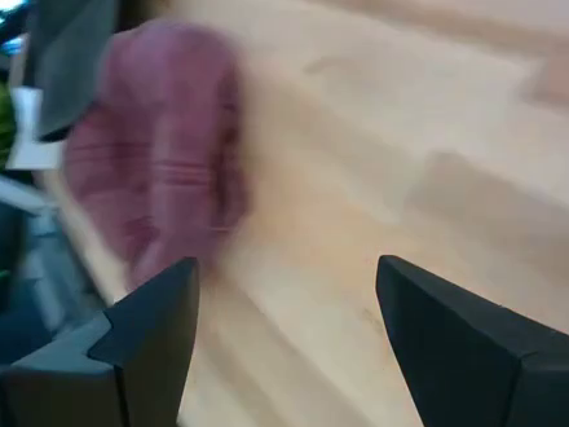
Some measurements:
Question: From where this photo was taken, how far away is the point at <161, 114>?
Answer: 0.239 m

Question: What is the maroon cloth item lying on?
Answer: The maroon cloth item is lying on a pale wooden surface.

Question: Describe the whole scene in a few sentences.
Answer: A blurry view shows a pale wooden surface with a crumpled maroon cloth item towards the upper left. Two black gripper jaws reach in from the bottom corners. Dark, out-of-focus shapes fill the left edge.

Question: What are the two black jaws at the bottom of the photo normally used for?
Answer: They are normally used to grip and hold objects.

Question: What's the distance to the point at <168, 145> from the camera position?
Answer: 0.234 m

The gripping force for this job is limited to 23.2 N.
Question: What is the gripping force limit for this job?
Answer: The gripping force limit is 23.2 N.

